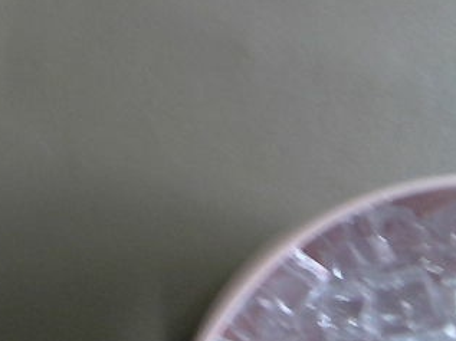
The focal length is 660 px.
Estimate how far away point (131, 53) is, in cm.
30.8
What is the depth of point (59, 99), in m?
0.30
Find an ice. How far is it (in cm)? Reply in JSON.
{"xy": [407, 301], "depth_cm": 25.3}
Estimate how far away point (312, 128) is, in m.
0.31
